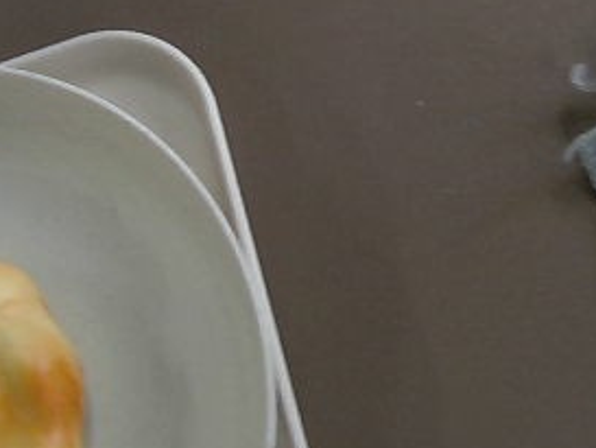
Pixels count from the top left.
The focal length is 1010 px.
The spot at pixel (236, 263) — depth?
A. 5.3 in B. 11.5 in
B.
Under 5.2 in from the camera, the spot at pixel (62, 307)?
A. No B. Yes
A.
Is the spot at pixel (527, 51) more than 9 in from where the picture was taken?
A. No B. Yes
B.
